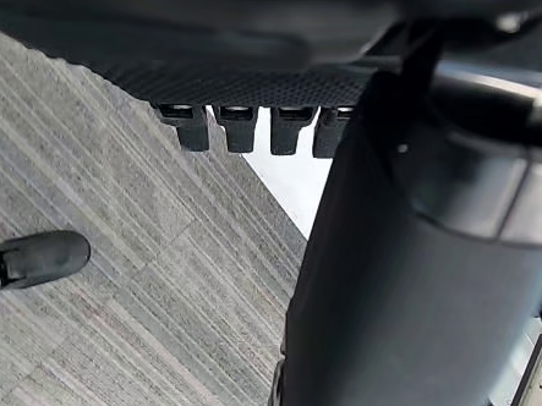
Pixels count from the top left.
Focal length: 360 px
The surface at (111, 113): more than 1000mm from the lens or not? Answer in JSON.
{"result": false}

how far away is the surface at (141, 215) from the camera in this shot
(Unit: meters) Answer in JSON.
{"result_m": 0.58}

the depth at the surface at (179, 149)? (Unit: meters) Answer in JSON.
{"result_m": 0.62}

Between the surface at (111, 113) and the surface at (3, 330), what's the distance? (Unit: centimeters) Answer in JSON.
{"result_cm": 34}

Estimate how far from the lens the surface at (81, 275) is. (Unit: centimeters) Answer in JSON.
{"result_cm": 53}

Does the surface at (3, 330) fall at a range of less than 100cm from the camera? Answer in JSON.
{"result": true}

